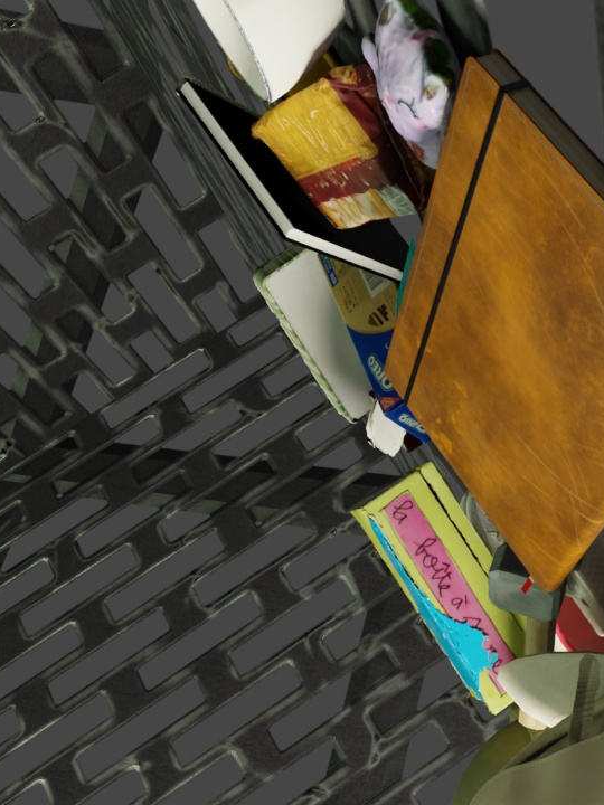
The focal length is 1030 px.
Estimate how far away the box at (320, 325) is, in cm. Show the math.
Edge pixels: (276, 258), (369, 412)
Actual size ~ 19.8 cm
Apparent size = sqrt((369 - 276)**2 + (412 - 258)**2) = 180 px
Distance = focal length * actual size / apparent size = 1030 * 19.8 / 180 = 113.3 cm
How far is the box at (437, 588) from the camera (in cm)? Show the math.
Edge pixels: (380, 494), (513, 702)
Actual size ~ 22.8 cm
Apparent size = sqrt((513 - 380)**2 + (702 - 494)**2) = 247 px
Distance = focal length * actual size / apparent size = 1030 * 22.8 / 247 = 95.1 cm
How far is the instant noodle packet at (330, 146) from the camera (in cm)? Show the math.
Edge pixels: (323, 76), (409, 215)
Actual size ~ 10.2 cm
Apparent size = sqrt((409 - 323)**2 + (215 - 76)**2) = 163 px
Distance = focal length * actual size / apparent size = 1030 * 10.2 / 163 = 64.5 cm
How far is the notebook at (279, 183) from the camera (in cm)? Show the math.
Edge pixels: (178, 93), (403, 272)
Actual size ~ 21.2 cm
Apparent size = sqrt((403 - 178)**2 + (272 - 93)**2) = 288 px
Distance = focal length * actual size / apparent size = 1030 * 21.2 / 288 = 75.8 cm
